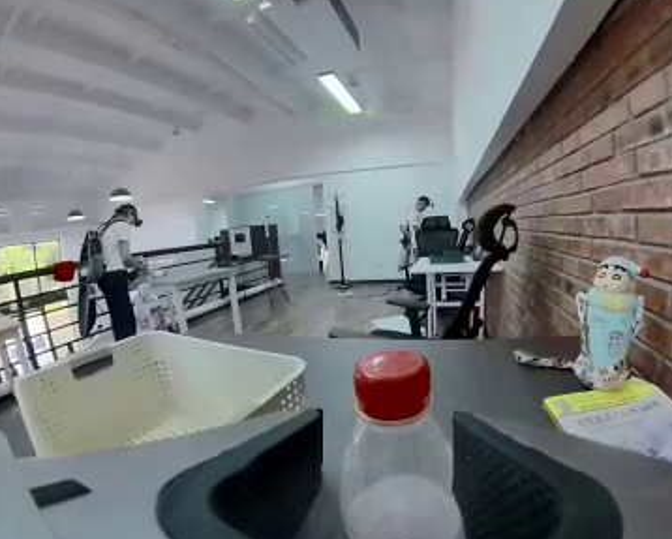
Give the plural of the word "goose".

The plural of "goose" is "geese".

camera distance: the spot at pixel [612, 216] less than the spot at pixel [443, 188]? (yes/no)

yes

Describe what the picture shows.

A capped bottle sits between two dark gripper jaws at a desk with a pale basket and a small figurine, while two people stand further back in a white-ceilinged workspace.

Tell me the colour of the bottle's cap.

The bottle's cap is red.

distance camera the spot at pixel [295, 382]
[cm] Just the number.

29

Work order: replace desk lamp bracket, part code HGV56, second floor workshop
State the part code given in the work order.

The part code in the work order is HGV56.

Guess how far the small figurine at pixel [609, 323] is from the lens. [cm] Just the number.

31

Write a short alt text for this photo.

A gripper holds a clear bottle above a dark desk in a bright, open office with a brick wall.

